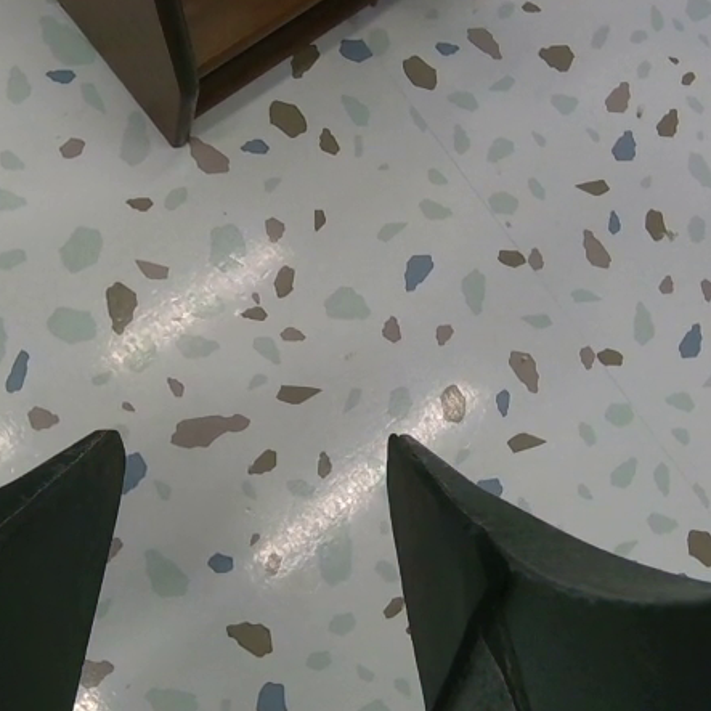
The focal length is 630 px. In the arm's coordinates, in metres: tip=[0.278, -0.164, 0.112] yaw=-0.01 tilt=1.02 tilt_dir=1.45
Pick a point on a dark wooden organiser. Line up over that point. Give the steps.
Dark wooden organiser: pixel (186, 26)
Spot straight below the gripper: (217, 449)
Offset right in the image ≈ -0.018 m
Offset up in the image ≈ 0.135 m
Image right, in the arm's axes = (cos(yaw), sin(yaw)) = (cos(-0.01), sin(-0.01)) = (1.000, -0.010)
Image up, in the arm's axes = (-sin(yaw), cos(yaw)) = (0.010, 1.000)
Move = offset right · image right + offset up · image up = -0.018 · (1.000, -0.010) + 0.135 · (0.010, 1.000) = (-0.017, 0.135) m
Goal = tip + move = (0.278, -0.164) + (-0.017, 0.135) = (0.261, -0.029) m
Distance to move = √((-0.017)² + 0.135²) = 0.136 m
Lined up before moving (within 0.02 m)? 0.136 ≥ 0.02, so no
